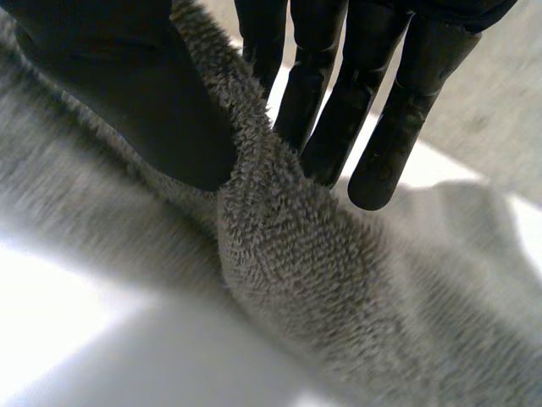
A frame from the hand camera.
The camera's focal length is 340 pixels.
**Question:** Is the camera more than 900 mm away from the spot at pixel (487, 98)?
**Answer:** No.

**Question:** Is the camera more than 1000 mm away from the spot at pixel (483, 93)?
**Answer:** No.

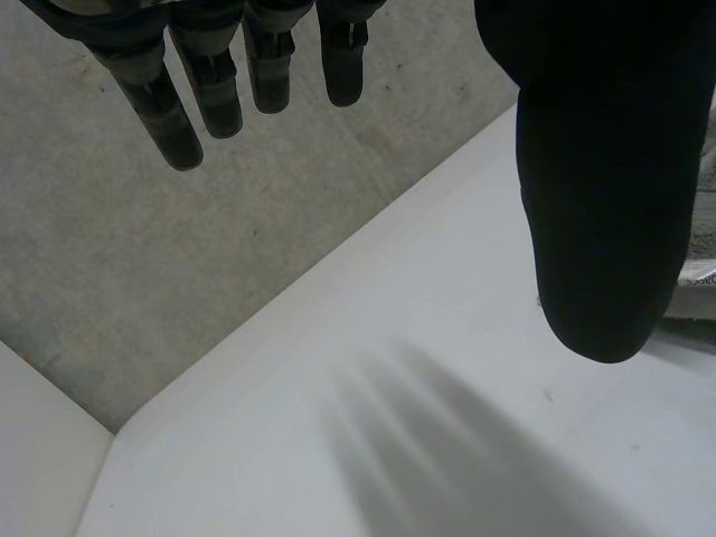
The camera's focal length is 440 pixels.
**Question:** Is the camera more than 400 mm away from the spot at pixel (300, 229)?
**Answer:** Yes.

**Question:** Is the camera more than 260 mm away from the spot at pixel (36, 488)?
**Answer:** Yes.

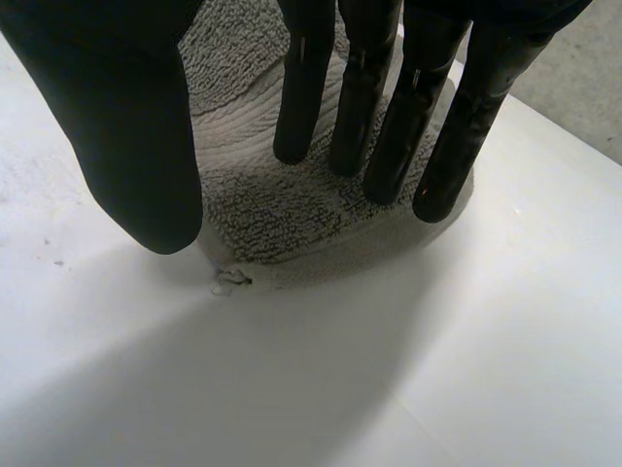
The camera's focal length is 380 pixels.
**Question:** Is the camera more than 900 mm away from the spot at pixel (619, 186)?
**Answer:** No.

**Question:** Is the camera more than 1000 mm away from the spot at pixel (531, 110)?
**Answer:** No.

